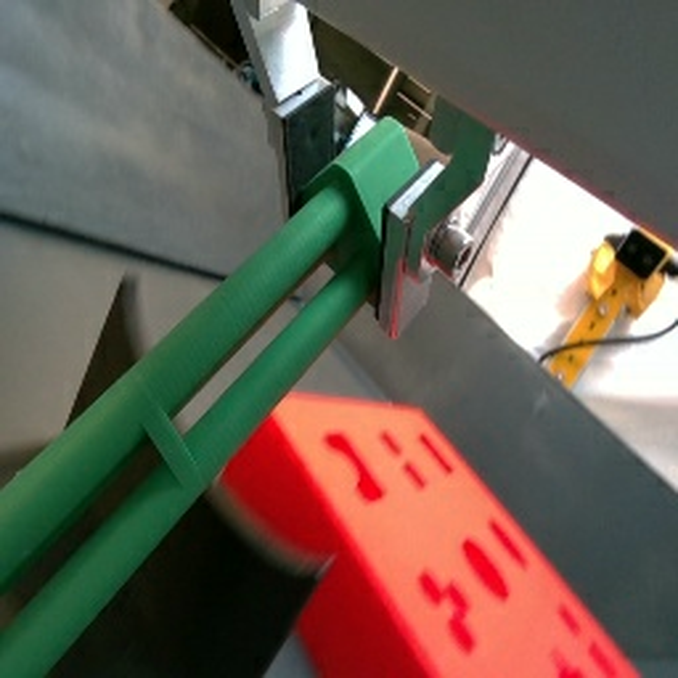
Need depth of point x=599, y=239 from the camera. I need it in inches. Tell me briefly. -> Approximately 21.8 inches.
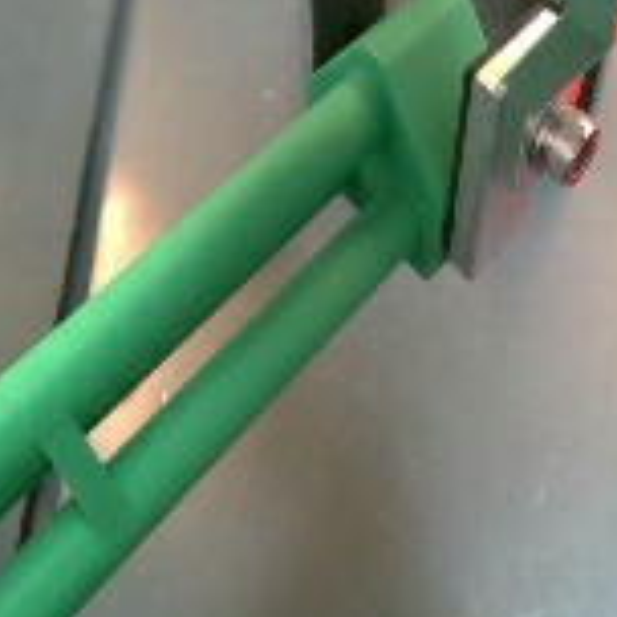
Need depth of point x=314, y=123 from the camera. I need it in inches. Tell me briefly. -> Approximately 5.0 inches.
